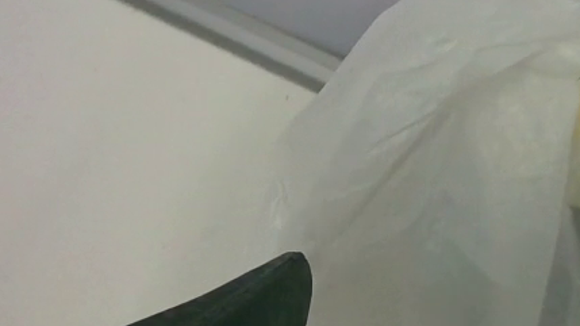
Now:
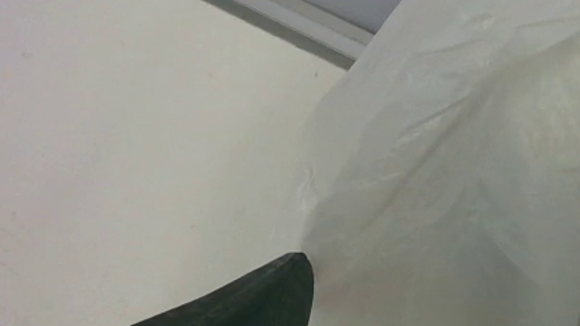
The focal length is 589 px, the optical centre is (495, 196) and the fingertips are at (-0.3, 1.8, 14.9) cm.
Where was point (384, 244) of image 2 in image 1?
[353, 250]
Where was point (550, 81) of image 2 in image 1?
[508, 99]
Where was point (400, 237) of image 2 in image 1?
[369, 243]
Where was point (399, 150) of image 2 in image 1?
[369, 162]
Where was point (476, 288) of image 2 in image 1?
[441, 290]
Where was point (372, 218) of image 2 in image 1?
[341, 225]
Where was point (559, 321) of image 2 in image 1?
[518, 319]
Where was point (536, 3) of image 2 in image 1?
[493, 28]
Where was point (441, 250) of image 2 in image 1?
[407, 255]
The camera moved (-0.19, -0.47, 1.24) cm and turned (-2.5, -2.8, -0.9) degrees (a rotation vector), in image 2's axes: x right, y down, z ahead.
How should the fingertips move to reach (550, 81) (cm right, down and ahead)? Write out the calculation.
In image 1: (508, 99)
Lens distortion: small
Without the rotation = (508, 99) rotated by (2.5, 2.8, 0.9) degrees = (539, 73)
Shift in x = 539 − 550 = -11 px
Pixels from centre = 539 − 495 = 44 px
Depth = (focal length × move right − pixels from centre × move ahead) ÷ shift = (589 × (-0.19) − 44 × 1.24) ÷ (-11) = (-111.91 − 54.56) ÷ (-11) = -166.47 ÷ (-11) = 15.1 cm
Right of the camera = (x − centre x) × depth ÷ focal length = (550 − 495) × 15.1 ÷ 589 = 1.4 cm
Down from the camera = (y − centre y) × depth ÷ focal length = (81 − 196) × 15.1 ÷ 589 = -2.9 cm
Offset = (right, down, depth) − fingertips = (1.4, -2.9, 15.1) − (-0.3, 1.8, 14.9) = (1.7, -4.7, 0.2) cm
Would the fingertips close on that exact spot? no
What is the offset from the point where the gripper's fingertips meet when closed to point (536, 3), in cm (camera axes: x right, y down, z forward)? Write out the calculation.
In image 1: (493, 28)
Lens distortion: small, but the shift is too small to rely on once the turn is undone
Depth by eye ≈ 15.0 cm
Right of the camera = (x − centre x) × depth ÷ focal length = (536 − 495) × 15.0 ÷ 589 = 1.0 cm
Down from the camera = (y − centre y) × depth ÷ focal length = (3 − 196) × 15.0 ÷ 589 = -4.9 cm
Offset = (right, down, depth) − fingertips = (1.0, -4.9, 15.0) − (-0.3, 1.8, 14.9) = (1.3, -6.7, 0.1) cm
Would the fingertips close on that exact spot? no
